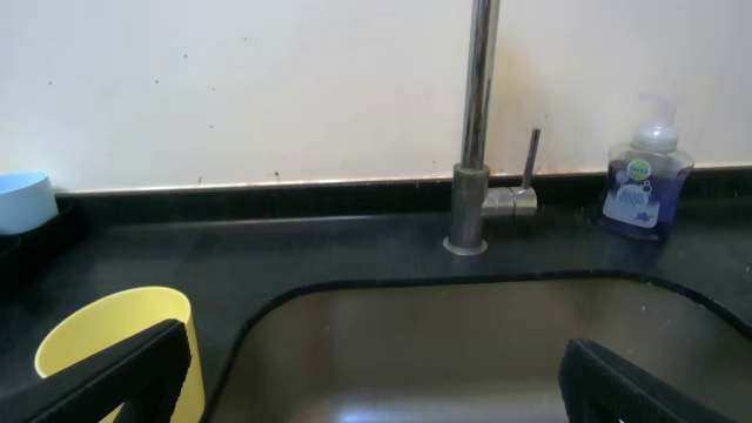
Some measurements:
From the hand's current position, the tap located at (477, 118) is to the right.
From the hand's current position, the soap bottle located at (645, 176) is to the right.
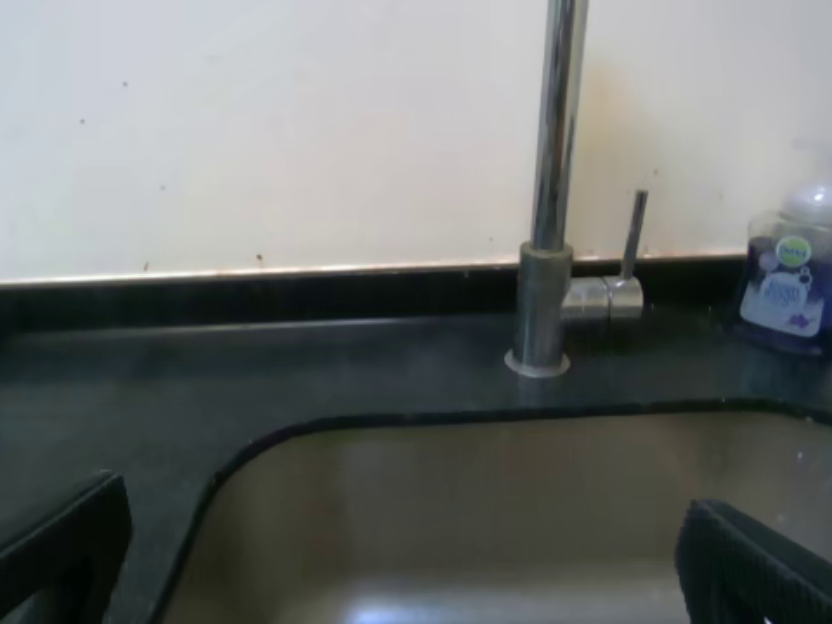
From the hand's current position, the faucet located at (552, 174) is to the right.
From the hand's current position, the purple soap bottle located at (796, 276) is to the right.
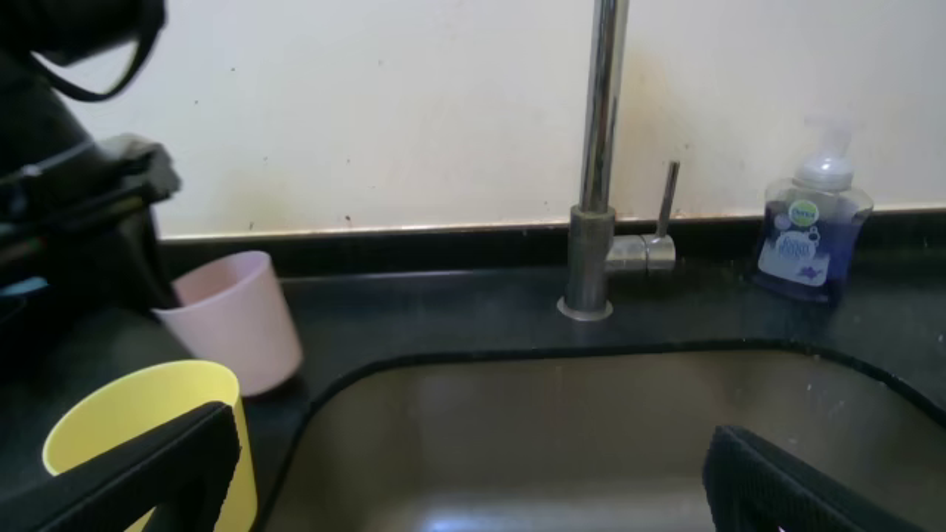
From the hand's current position, the pink cup located at (231, 321) is to the left.
From the hand's current position, the blue soap bottle located at (809, 231) is to the right.
